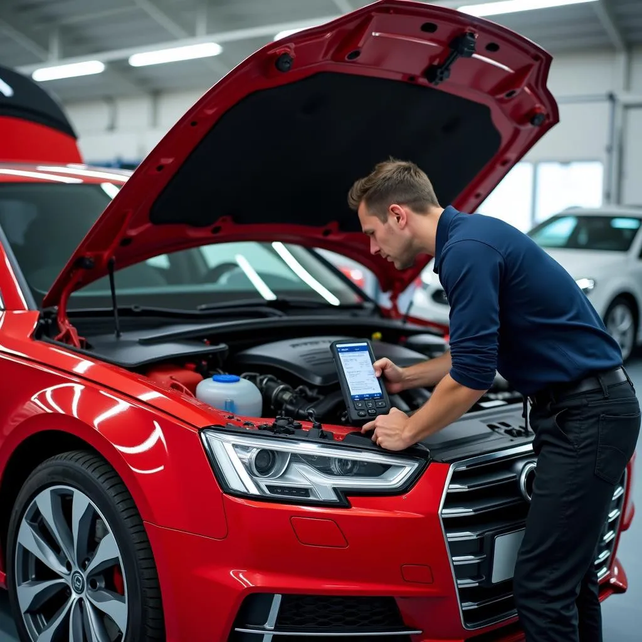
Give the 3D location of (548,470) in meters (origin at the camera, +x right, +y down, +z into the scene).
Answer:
(0.53, 0.35, 1.80)

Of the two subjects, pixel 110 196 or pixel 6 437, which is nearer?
pixel 6 437

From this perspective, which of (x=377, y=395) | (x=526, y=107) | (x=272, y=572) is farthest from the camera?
(x=526, y=107)

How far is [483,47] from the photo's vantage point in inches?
87.2

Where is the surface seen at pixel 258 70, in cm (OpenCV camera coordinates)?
(-16, -65, 202)

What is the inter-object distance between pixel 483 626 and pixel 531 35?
12.4m

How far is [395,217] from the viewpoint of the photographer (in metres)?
1.87

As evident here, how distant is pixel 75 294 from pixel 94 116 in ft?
61.6

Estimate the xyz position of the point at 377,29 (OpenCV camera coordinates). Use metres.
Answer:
(0.15, -0.76, 2.03)

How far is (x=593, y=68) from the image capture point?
42.8 ft

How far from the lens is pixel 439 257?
179 centimetres

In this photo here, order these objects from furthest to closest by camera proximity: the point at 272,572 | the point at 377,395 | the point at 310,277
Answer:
the point at 310,277 → the point at 377,395 → the point at 272,572

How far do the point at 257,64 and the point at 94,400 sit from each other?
943mm

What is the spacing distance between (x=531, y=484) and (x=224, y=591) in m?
0.82

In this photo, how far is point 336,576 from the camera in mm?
1682

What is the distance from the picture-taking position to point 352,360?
7.11ft

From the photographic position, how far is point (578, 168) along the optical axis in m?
13.5

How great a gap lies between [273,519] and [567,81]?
13167 mm

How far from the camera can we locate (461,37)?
84.4 inches

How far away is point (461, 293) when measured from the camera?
1.70 m

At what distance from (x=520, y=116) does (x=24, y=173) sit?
1.83 m

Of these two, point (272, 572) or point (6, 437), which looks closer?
point (272, 572)

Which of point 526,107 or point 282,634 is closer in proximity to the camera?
point 282,634
